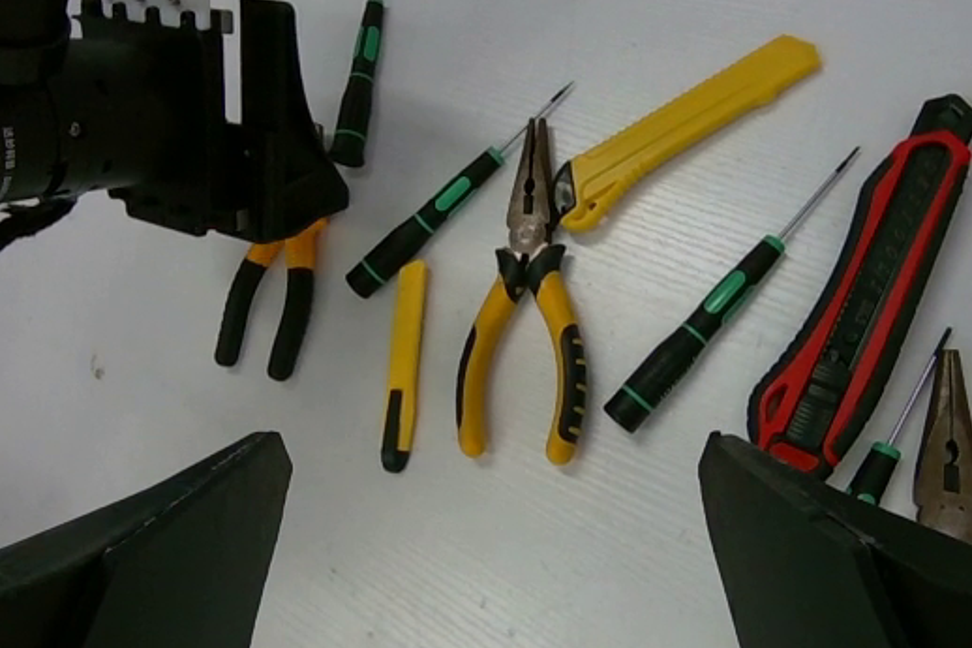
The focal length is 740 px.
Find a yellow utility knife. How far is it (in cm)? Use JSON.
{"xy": [693, 124], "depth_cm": 31.6}
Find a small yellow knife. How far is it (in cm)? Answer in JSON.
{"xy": [402, 359], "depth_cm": 35.6}
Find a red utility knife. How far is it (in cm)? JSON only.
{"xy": [871, 303], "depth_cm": 26.9}
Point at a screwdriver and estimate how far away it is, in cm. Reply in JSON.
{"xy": [721, 303], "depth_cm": 29.4}
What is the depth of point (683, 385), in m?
0.305
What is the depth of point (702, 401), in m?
0.301
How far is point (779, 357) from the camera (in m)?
0.292
